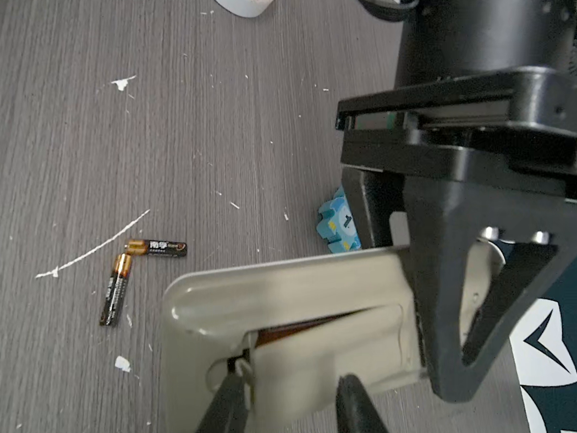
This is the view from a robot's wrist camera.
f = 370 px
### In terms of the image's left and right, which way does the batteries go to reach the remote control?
right

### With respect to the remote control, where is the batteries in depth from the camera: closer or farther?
farther

